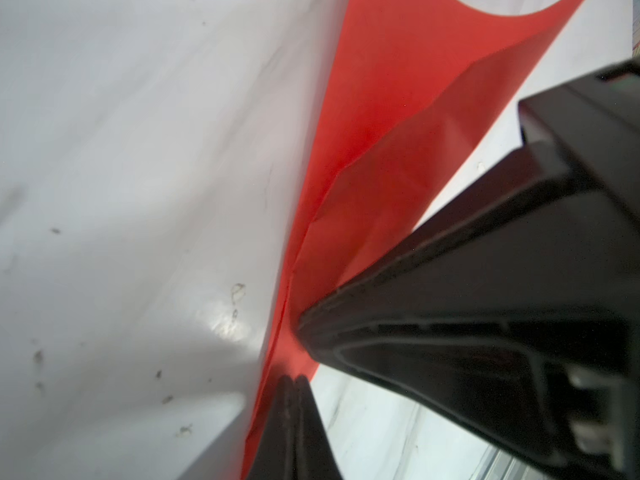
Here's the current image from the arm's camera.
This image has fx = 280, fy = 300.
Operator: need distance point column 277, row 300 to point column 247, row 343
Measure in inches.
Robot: Approx. 0.6 inches.
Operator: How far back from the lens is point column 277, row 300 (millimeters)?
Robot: Approx. 94 millimeters.
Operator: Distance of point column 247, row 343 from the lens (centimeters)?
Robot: Approx. 8.8 centimeters.
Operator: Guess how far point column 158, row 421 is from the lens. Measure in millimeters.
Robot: Approx. 73 millimeters.
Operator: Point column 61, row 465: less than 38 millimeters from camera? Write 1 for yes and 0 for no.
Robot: 0
